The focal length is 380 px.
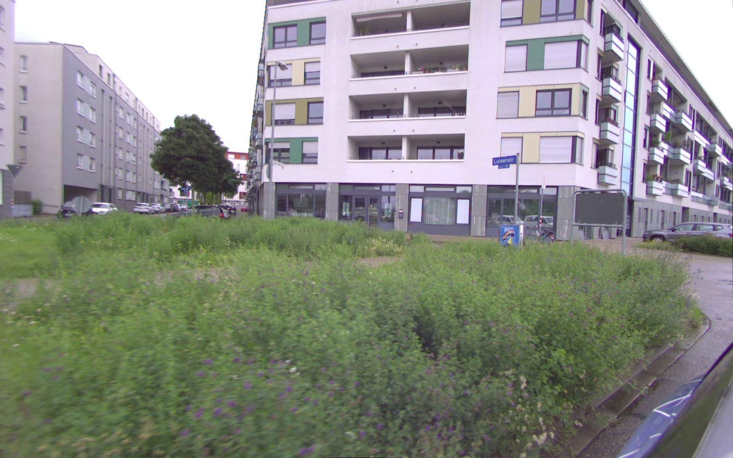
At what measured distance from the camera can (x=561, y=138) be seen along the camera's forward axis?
76.3 ft

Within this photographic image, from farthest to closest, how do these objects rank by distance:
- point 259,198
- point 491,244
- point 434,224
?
1. point 259,198
2. point 434,224
3. point 491,244

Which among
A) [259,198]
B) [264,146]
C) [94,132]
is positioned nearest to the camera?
[264,146]

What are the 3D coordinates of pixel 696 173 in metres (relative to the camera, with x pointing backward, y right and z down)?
(-49.24, 43.59, -6.45)

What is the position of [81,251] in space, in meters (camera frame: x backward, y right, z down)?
(-8.47, -6.25, 0.58)

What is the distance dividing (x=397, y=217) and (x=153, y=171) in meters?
18.6

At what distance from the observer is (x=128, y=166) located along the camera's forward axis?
2279 inches

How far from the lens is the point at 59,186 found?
119 feet

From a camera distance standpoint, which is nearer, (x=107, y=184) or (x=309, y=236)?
(x=309, y=236)

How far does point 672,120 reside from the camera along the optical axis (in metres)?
37.9

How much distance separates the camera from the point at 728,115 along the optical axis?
59.4m

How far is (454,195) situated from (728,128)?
6294 cm

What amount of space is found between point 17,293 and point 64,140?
4264 cm

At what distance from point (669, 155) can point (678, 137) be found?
7.80m

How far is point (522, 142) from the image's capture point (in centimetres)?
2390

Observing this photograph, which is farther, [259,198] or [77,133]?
[77,133]

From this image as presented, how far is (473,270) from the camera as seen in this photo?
180 inches

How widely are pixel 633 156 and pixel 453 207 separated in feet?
57.4

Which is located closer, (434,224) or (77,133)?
(434,224)

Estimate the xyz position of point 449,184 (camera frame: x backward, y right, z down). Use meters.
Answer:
(-25.09, 5.84, -2.56)

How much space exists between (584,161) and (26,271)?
26547mm

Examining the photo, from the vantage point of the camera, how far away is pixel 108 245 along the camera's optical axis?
30.6 feet

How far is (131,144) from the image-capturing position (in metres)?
59.2
